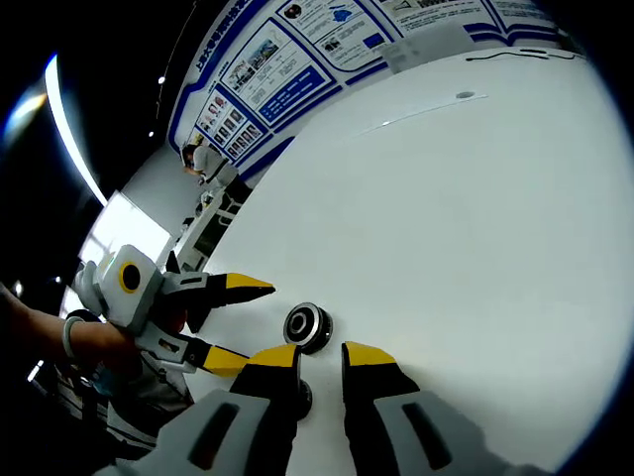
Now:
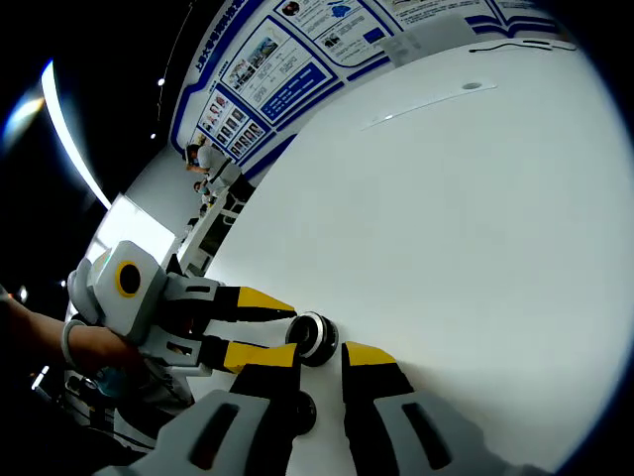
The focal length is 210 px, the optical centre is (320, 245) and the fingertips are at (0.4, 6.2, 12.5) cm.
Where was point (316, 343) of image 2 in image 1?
[312, 332]
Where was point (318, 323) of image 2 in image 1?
[315, 314]
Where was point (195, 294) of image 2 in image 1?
[190, 284]
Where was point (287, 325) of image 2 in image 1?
[283, 319]
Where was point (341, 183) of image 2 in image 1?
[336, 187]
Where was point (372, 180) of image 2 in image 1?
[366, 185]
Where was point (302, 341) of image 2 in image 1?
[298, 330]
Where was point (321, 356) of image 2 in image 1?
[316, 343]
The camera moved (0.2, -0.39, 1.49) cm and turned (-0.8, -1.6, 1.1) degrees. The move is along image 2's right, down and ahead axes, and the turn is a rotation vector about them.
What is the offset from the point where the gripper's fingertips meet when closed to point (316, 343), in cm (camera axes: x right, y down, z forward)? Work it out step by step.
In image 1: (312, 332)
Lens distortion: too large to triangulate
Depth by eye ≈ 13.7 cm
Right of the camera ≈ -0.3 cm
Down from the camera ≈ 6.9 cm
Offset = (right, down, depth) − fingertips = (-0.3, 6.9, 13.7) − (0.4, 6.2, 12.5) = (-0.7, 0.7, 1.2) cm
If I closed now, would that point be between the fingertips? maybe
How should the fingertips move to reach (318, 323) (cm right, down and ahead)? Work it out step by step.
In image 1: (315, 314)
Lens distortion: too large to triangulate
Depth by eye ≈ 14.6 cm
Right of the camera ≈ -0.2 cm
Down from the camera ≈ 5.7 cm
Offset = (right, down, depth) − fingertips = (-0.2, 5.7, 14.6) − (0.4, 6.2, 12.5) = (-0.6, -0.5, 2.1) cm
If I closed now, would that point be between the fingertips? no
